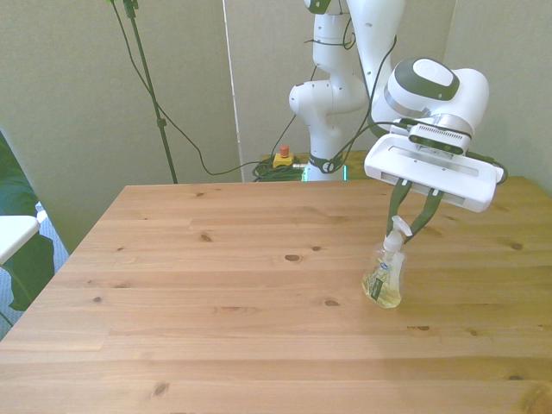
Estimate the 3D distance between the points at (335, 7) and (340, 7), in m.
0.01
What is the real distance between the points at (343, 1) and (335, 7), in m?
0.02
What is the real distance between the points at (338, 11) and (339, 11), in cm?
0.2
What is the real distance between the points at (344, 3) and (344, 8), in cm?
1.7
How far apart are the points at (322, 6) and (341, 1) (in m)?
0.04
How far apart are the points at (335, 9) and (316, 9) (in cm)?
4.7
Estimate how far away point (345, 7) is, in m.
0.82
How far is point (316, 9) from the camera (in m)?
0.82
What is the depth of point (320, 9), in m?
0.82
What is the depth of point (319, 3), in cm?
79.8
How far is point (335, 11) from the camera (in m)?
0.83
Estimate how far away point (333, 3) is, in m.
0.80
